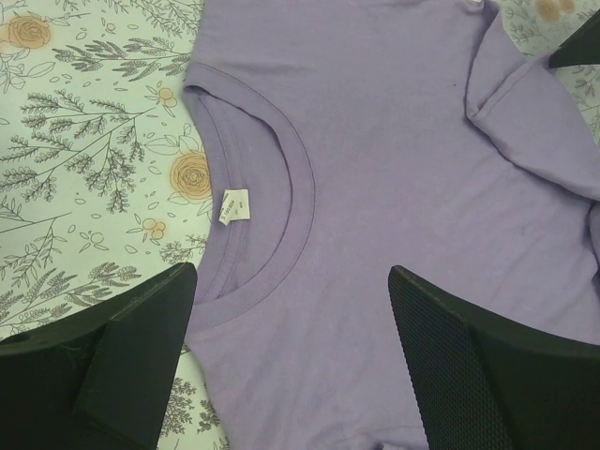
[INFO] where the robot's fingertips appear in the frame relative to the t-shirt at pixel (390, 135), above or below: Below
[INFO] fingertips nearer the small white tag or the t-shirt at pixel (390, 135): The small white tag
